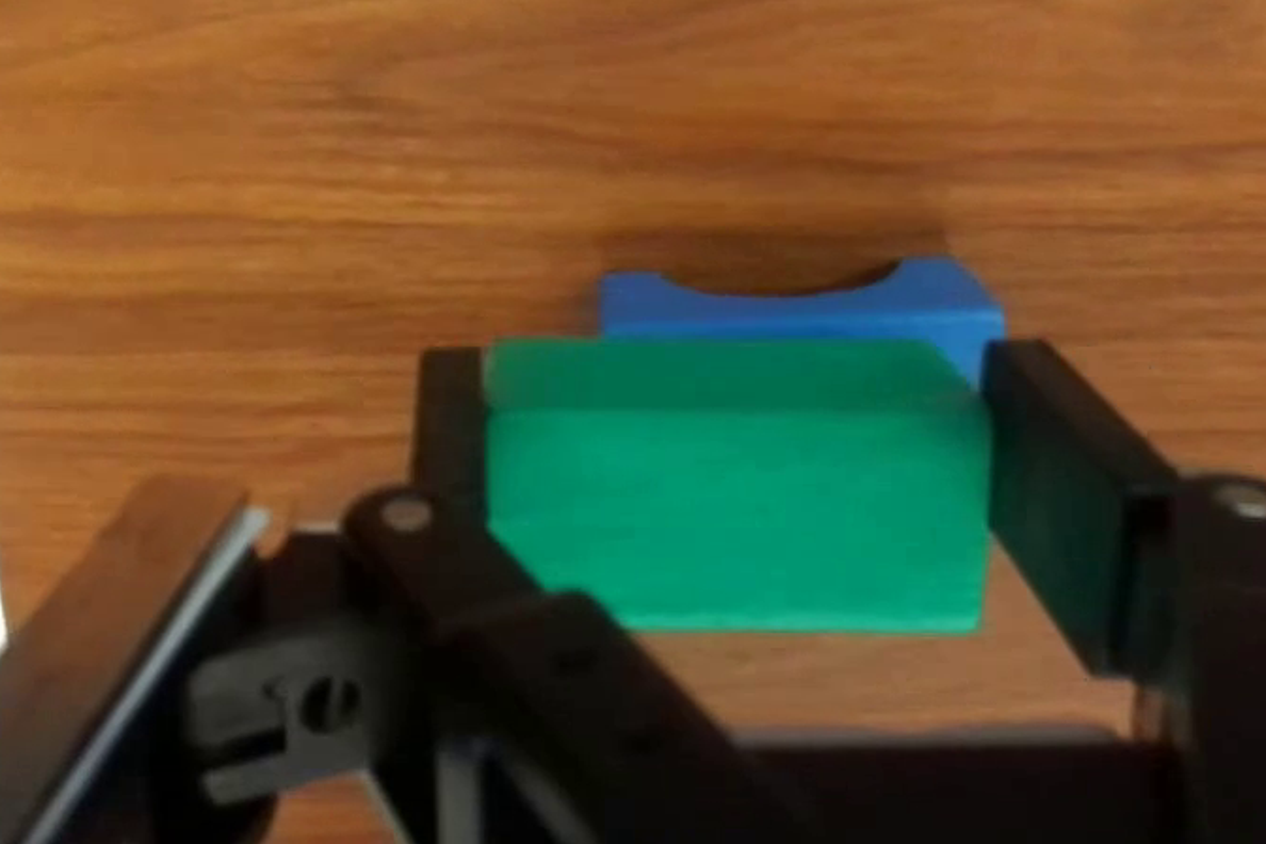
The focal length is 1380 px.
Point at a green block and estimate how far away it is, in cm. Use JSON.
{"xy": [735, 481], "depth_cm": 16.4}
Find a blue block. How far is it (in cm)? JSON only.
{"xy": [920, 306], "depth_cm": 20.5}
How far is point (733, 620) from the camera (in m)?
0.164
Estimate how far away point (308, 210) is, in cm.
23.5
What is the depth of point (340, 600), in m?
0.117
